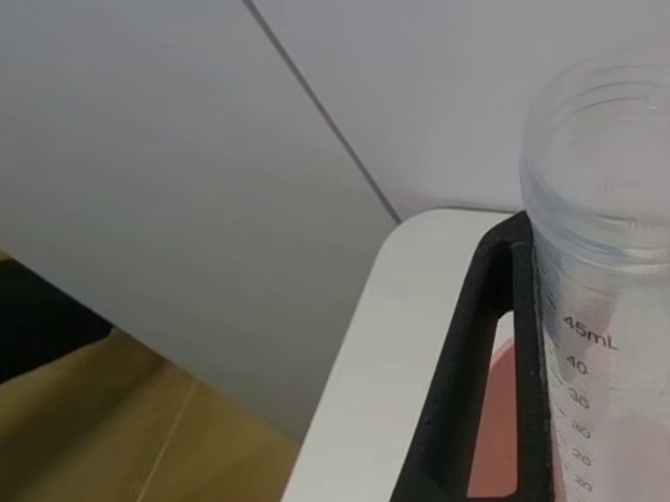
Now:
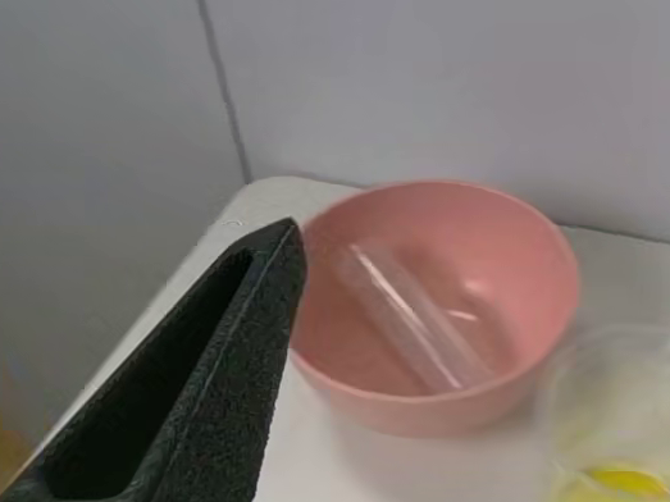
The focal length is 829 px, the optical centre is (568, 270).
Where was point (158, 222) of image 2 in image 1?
[303, 254]
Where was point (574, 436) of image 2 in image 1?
out of view
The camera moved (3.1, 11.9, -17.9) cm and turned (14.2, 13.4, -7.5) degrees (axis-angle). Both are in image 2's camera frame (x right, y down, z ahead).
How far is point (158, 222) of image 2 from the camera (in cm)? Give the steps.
In image 1: (303, 254)
Lens distortion: small
With the camera's turn undone = (303, 254) rotated by (-14.2, -13.4, 7.5) degrees = (49, 419)
Shift in y = 419 − 222 = 197 px
Pixels from centre = 419 − 270 = 149 px
Depth = (focal length × move down − pixels from centre × move ahead) ÷ shift = (829 × 11.9 − 149 × (-17.9)) ÷ 197 = (9865.1 − (-2667.1)) ÷ 197 = 12532.2 ÷ 197 = 63.6 cm
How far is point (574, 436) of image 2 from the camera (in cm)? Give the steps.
In image 1: out of view, so can't triangulate
Estimated depth ≈ 44.0 cm
